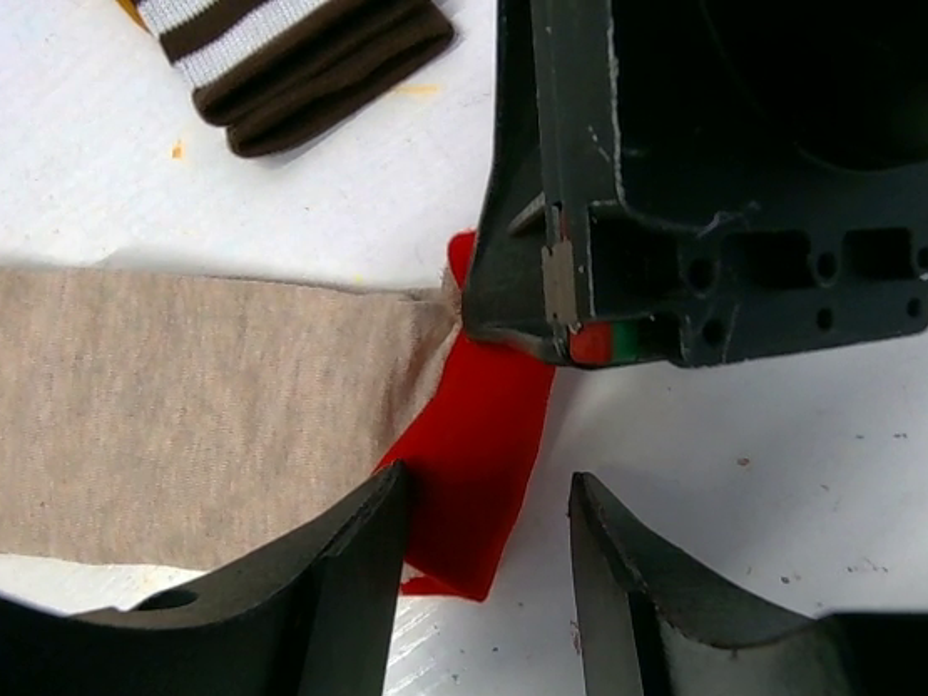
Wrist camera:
To slide the beige sock at column 183, row 419 toward the centre of the photo, which side of it should I push, left or right?
left
If I widen the canvas only on the side where the brown striped cuff at column 300, row 59 lies relative to the gripper, do I extend the left or right edge?
left
If a grasp were aimed at the exact centre of this view, on which side of the gripper would the beige sock at column 183, row 419 be, right or left?
left
After a horizontal flip of this frame, like a selfie preview, where would the brown striped cuff at column 300, row 59 appear: left or right?
right
